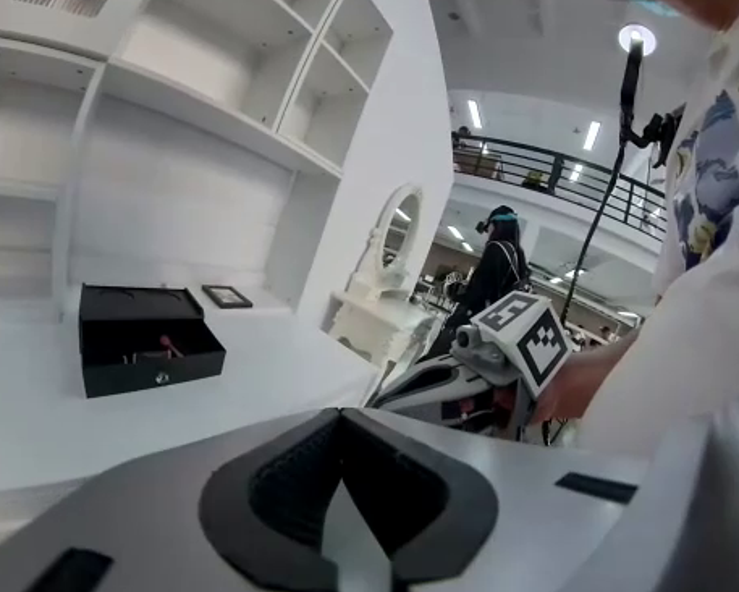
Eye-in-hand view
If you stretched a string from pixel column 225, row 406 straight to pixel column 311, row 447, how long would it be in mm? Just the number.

356

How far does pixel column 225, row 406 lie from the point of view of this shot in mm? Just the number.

338

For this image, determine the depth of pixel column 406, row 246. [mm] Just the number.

2002

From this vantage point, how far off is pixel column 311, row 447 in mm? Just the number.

80

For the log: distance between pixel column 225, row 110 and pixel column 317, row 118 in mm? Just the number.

512

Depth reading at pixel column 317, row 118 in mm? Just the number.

793

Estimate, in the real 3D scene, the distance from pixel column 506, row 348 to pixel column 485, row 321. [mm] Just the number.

58

